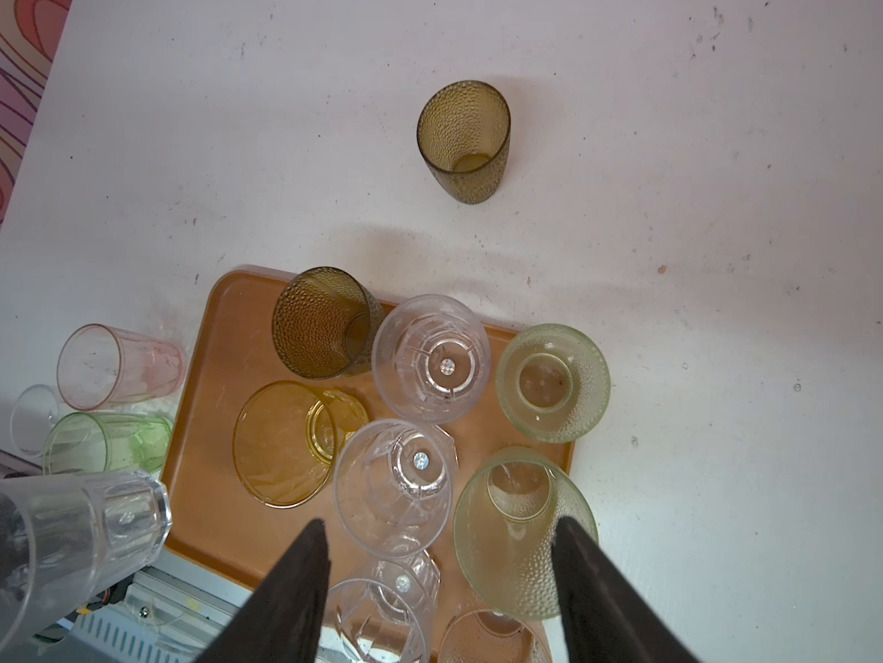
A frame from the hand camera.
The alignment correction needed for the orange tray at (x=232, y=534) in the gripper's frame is 193 mm left and 251 mm down.
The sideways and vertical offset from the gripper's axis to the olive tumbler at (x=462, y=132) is 29 mm right and 78 mm up.
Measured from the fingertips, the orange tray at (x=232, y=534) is 366 mm away.
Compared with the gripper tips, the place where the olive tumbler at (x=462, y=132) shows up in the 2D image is higher.
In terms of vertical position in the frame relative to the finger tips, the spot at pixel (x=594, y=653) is further down.
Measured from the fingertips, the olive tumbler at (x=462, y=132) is 325 mm away.
